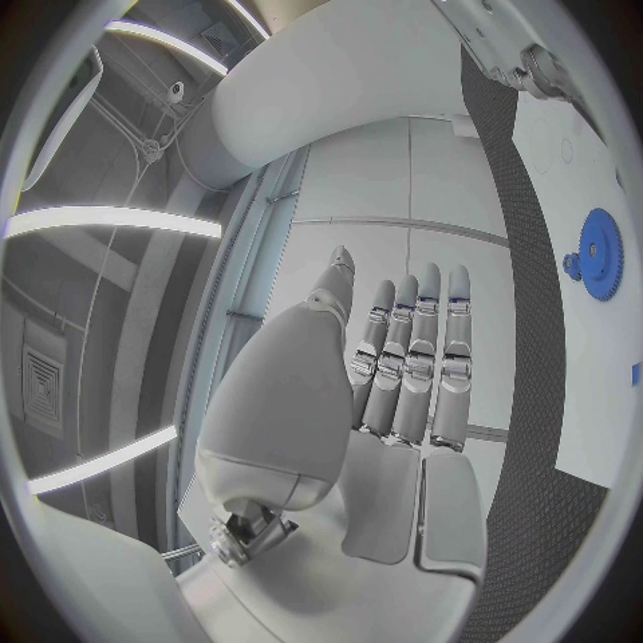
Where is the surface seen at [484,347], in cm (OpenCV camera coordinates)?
(73.8, 9.0, 66.4)

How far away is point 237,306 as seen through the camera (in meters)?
1.65

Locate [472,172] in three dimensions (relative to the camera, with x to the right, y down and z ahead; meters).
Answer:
(0.915, -0.765, 0.778)

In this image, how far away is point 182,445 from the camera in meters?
1.23

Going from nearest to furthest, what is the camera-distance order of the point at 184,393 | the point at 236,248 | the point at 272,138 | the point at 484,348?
1. the point at 484,348
2. the point at 272,138
3. the point at 184,393
4. the point at 236,248

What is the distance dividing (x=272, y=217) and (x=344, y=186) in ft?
3.02

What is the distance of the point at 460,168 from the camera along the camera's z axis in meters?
0.81

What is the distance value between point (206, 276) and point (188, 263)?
27.0cm

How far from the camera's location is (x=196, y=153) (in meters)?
1.01

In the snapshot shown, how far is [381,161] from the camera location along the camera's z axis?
3.406 ft

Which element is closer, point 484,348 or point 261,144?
point 484,348

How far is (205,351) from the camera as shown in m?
1.42

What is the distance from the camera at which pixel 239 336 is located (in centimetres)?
157.3

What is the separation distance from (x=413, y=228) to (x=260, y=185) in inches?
61.96

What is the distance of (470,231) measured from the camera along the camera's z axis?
0.75 m

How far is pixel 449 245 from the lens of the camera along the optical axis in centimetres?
79.4

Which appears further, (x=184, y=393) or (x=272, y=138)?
(x=184, y=393)

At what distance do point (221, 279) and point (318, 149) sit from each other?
1.26 m

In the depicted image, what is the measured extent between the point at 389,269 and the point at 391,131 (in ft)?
3.24

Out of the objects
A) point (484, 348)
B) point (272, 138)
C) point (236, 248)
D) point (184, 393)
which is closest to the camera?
point (484, 348)

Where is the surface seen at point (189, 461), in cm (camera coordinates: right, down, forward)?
(-130.7, 105.1, 125.0)

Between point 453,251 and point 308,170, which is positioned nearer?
point 453,251

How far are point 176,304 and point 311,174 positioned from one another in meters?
1.46
